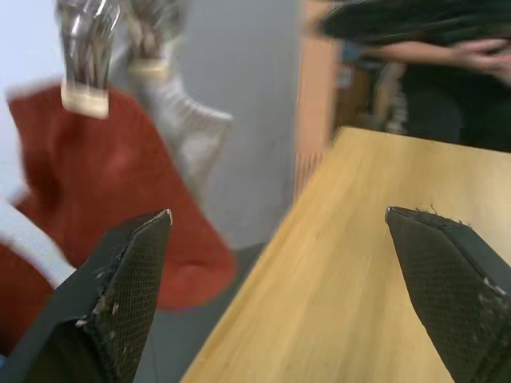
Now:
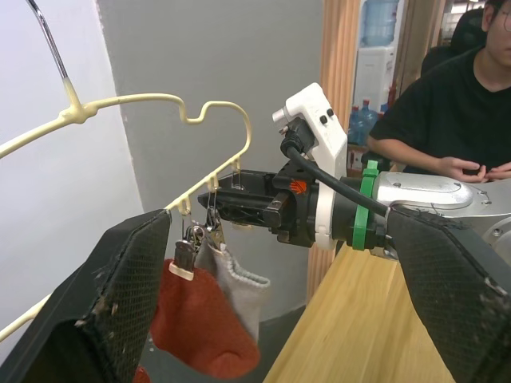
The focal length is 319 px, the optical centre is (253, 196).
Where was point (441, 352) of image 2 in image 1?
on the gripper
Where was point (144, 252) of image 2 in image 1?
on the gripper
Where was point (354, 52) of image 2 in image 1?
out of view
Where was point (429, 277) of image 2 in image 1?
on the gripper
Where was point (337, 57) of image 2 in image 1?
out of view
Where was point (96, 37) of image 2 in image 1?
out of view
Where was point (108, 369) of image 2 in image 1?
on the gripper
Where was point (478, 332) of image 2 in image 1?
on the gripper
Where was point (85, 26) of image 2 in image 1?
out of view
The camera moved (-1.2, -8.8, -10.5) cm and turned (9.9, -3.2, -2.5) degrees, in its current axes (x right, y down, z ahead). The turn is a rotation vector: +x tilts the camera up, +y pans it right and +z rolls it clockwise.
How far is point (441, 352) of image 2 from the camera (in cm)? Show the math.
Same point in image 1: it moves with the camera, so can't triangulate
Depth ~ 7.6 cm
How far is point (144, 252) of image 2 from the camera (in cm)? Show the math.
Same point in image 1: it moves with the camera, so can't triangulate
Depth ~ 8.0 cm
